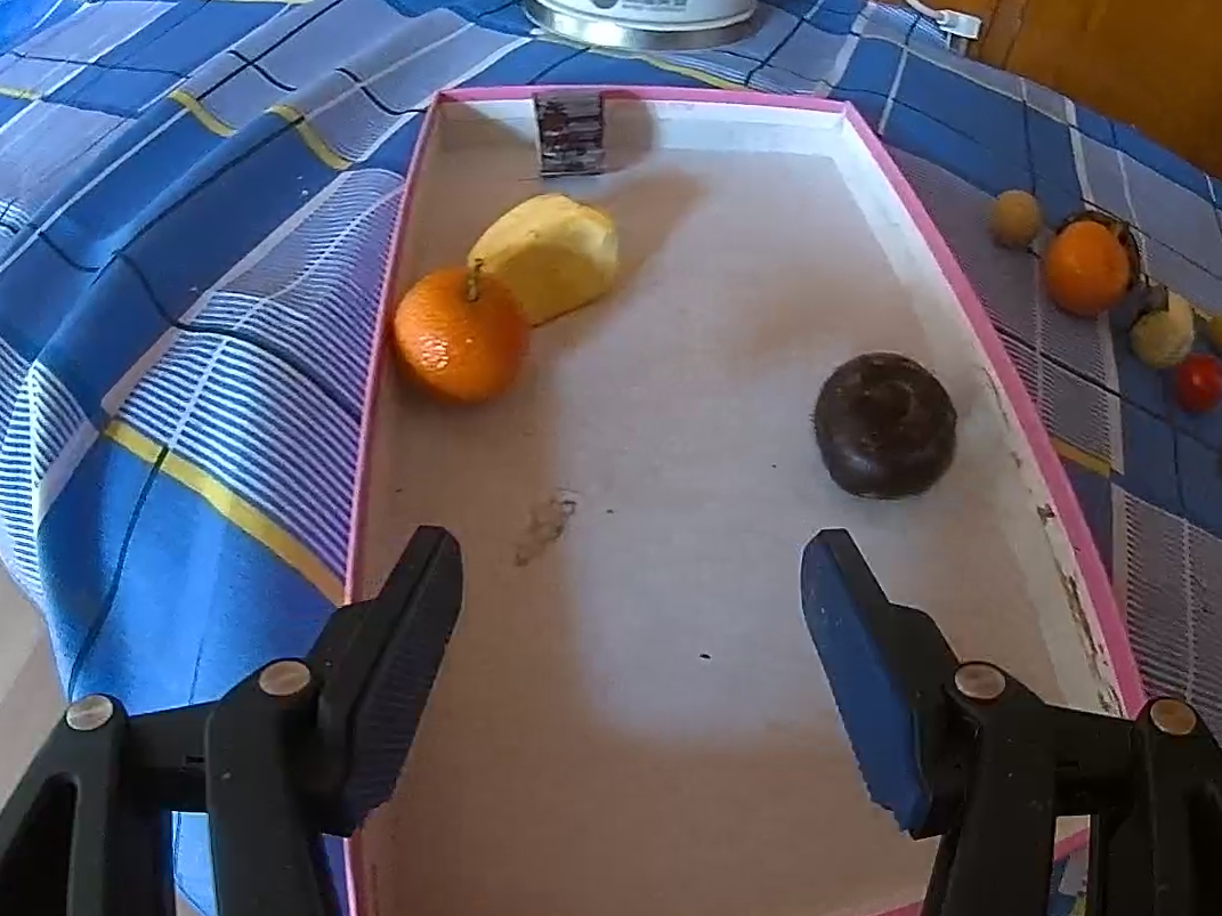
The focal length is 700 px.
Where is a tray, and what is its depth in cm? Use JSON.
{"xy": [631, 797], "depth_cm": 13.8}
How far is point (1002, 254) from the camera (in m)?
0.292
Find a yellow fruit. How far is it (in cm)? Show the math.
Pixel: (549, 246)
Opposite edges: (511, 209), (596, 298)
Size in the image = sqrt((596 - 511)^2 + (298 - 209)^2) = 123 px
Actual size: about 4.1 cm
Depth = focal length * actual size / size in the image = 700 * 4.1 / 123 = 23.3 cm
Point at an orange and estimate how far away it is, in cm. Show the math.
Pixel: (460, 329)
Opposite edges: (411, 288), (514, 379)
Size in the image = sqrt((514 - 411)^2 + (379 - 288)^2) = 137 px
Actual size: about 3.8 cm
Depth = focal length * actual size / size in the image = 700 * 3.8 / 137 = 19.4 cm
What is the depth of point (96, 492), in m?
0.175
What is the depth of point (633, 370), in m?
0.221
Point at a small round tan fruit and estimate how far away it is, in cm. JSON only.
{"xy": [1018, 211], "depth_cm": 28.8}
